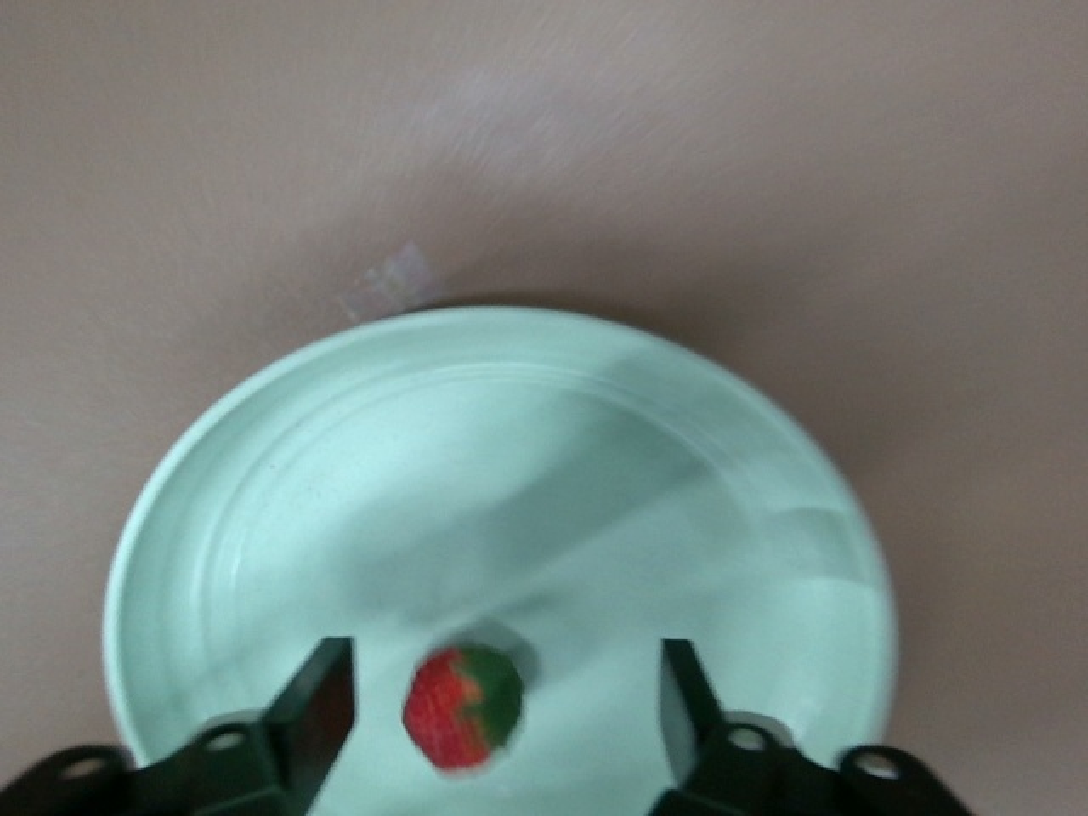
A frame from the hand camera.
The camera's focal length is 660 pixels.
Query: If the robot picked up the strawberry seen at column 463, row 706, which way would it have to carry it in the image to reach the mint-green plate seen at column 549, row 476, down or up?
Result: up
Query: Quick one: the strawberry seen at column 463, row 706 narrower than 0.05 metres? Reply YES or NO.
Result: YES
